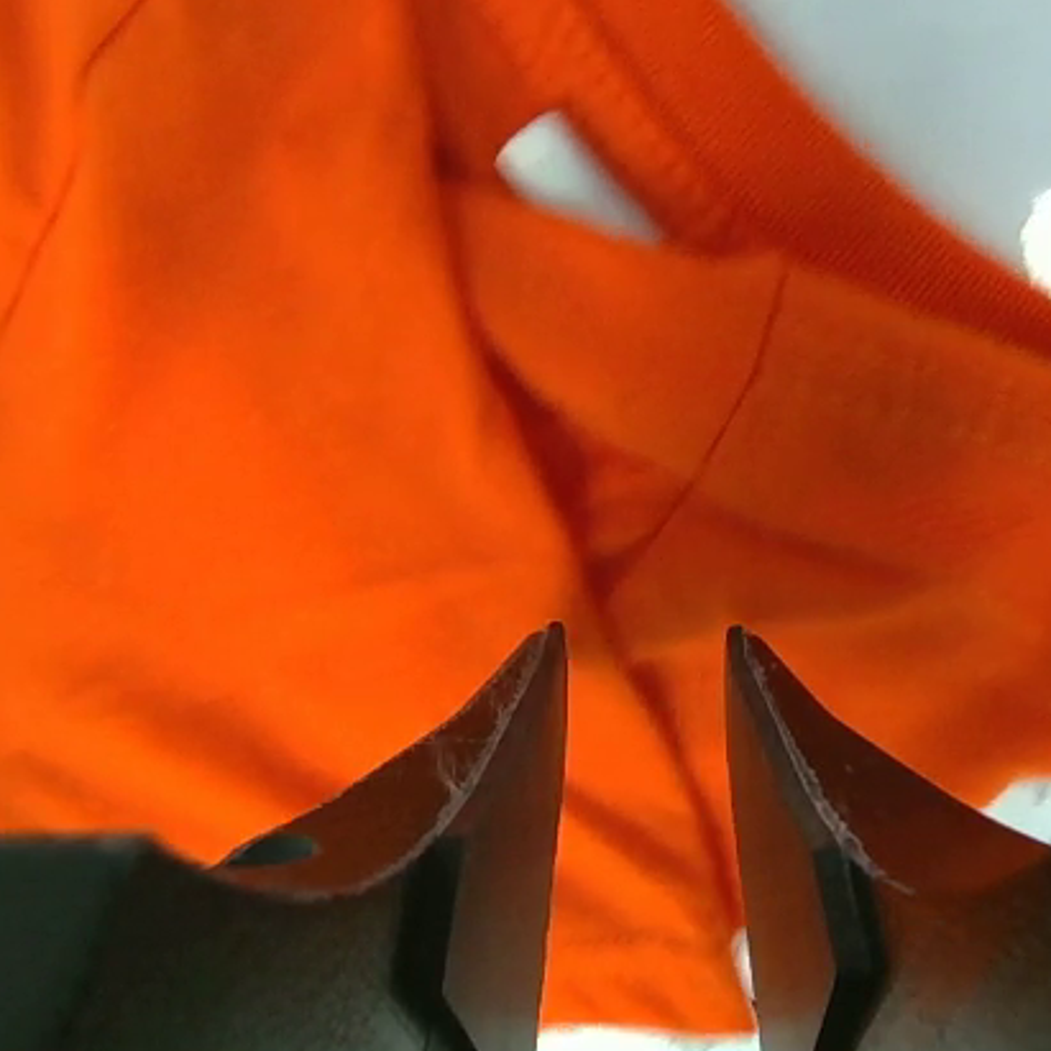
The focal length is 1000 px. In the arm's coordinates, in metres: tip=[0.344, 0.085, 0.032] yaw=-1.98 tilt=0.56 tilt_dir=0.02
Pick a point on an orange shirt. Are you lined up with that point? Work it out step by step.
Orange shirt: at (246, 420)
Where the gripper would land: (660, 626)
Offset right in the picture ≈ -0.071 m
Offset up in the picture ≈ 0.029 m
Picture right, in the arm's axes = (cos(yaw), sin(yaw)) = (cos(-1.98), sin(-1.98)) = (-0.398, -0.917)
Picture up, in the arm's axes = (-sin(yaw), cos(yaw)) = (0.917, -0.398)
Move = offset right × picture right + offset up × picture up = -0.071 × (-0.398, -0.917) + 0.029 × (0.917, -0.398) = (0.055, 0.054) m
New position = tip + move = (0.344, 0.085) + (0.055, 0.054) = (0.399, 0.139) m
Length of the move = √(0.055² + 0.054²) = 0.077 m
Lined up (within 0.02 m)? 0.077 ≥ 0.02, so no
